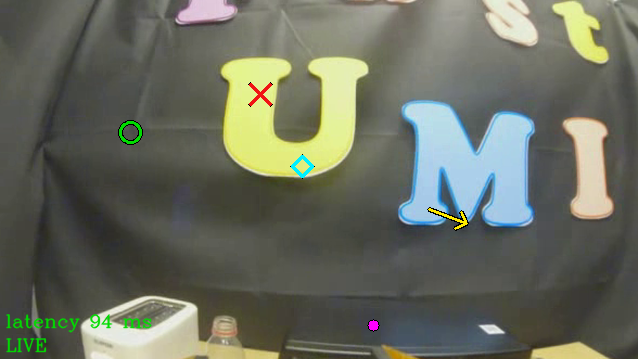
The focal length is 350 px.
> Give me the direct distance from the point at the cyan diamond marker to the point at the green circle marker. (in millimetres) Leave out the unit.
459
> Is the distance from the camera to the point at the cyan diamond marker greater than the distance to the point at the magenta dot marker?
yes
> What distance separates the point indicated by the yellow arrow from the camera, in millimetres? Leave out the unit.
766
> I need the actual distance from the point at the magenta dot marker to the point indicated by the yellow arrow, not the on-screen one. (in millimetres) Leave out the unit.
403
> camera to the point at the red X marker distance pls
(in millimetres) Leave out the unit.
817
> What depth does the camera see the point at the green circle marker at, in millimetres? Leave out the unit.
798
